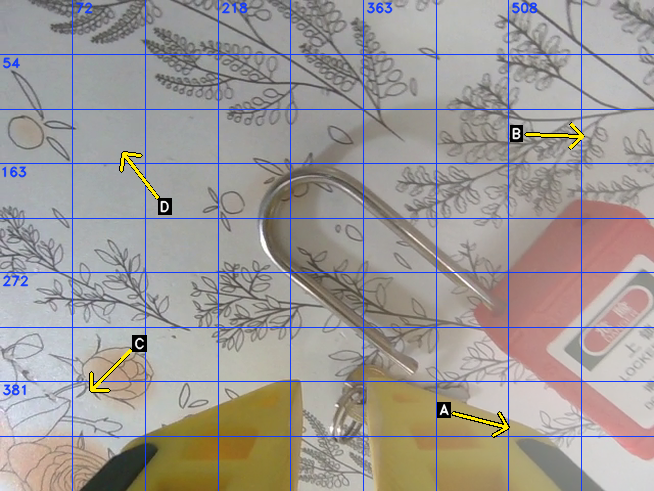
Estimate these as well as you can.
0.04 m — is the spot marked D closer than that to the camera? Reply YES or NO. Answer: NO
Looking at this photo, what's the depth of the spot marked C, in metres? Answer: about 0.110 m
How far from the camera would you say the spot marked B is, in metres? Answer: about 0.094 m
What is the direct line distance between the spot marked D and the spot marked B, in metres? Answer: about 0.110 m
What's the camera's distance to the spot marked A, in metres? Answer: about 0.067 m
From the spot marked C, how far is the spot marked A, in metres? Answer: about 0.106 m
